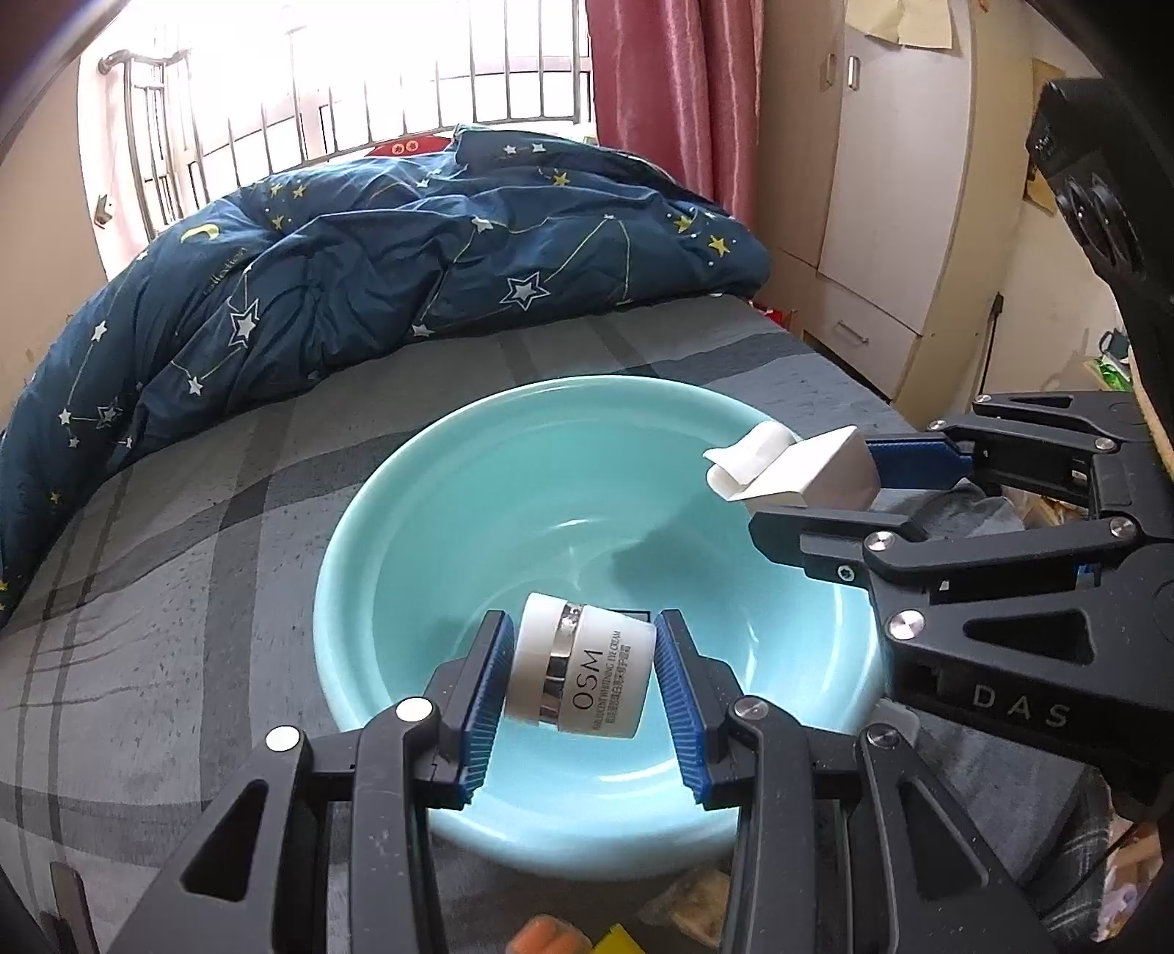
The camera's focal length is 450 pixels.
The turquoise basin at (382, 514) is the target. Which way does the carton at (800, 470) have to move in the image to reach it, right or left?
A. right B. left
B.
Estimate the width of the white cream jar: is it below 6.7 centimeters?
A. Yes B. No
A.
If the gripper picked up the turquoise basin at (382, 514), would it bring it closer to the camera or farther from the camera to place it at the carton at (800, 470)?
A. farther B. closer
B.
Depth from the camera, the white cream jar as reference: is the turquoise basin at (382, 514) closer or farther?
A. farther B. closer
A.
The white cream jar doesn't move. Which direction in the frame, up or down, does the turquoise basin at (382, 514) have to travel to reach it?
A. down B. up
A.
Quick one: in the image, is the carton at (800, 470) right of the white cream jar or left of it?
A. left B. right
B.
